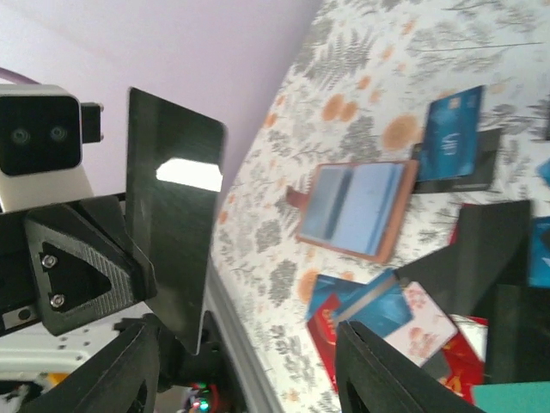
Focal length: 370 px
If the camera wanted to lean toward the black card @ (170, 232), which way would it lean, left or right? Left.
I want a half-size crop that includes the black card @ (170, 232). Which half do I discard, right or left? Right.
